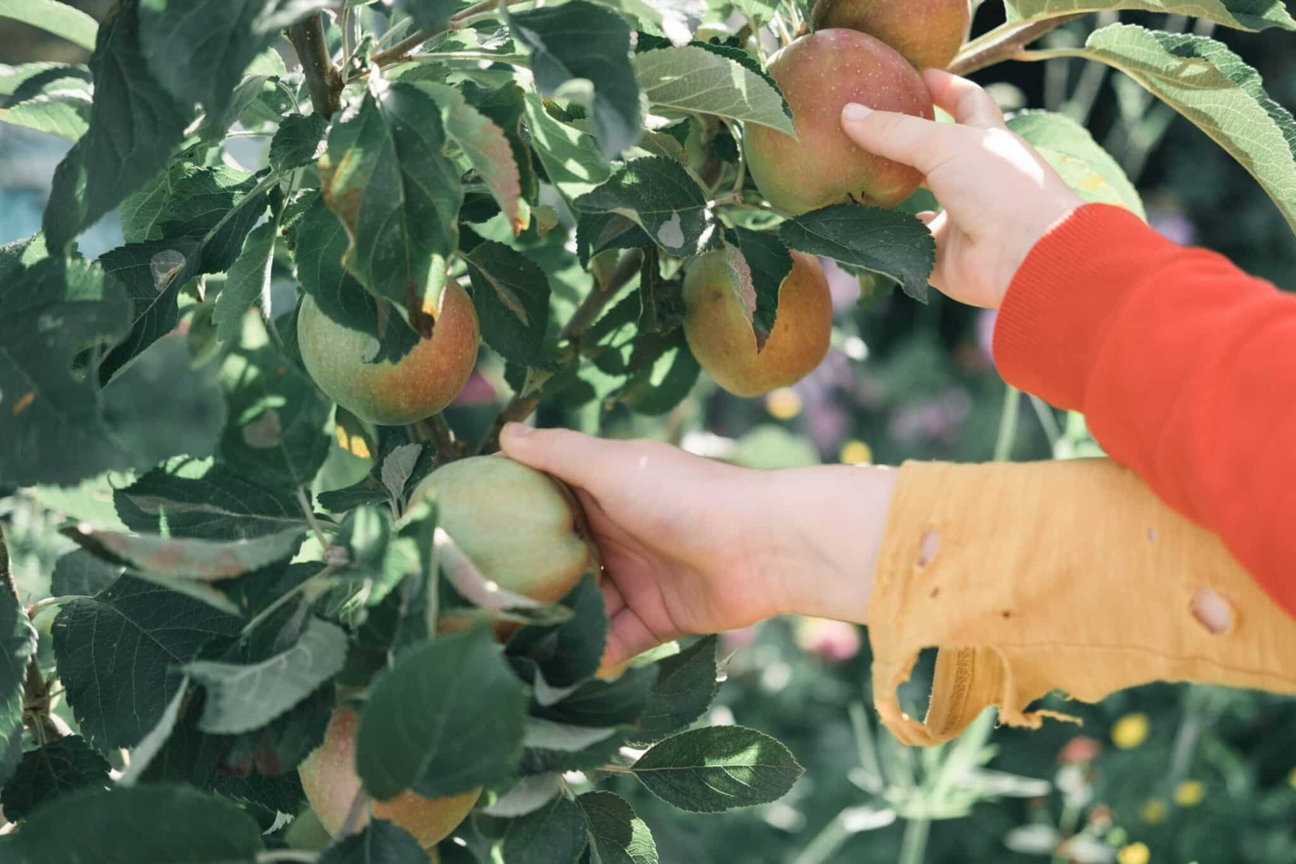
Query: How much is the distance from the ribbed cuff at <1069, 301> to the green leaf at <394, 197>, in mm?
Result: 276 millimetres
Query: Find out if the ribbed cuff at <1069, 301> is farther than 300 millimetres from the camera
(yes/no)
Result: yes
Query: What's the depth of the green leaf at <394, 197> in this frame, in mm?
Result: 624 millimetres
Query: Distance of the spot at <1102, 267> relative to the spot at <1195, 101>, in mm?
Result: 128 millimetres
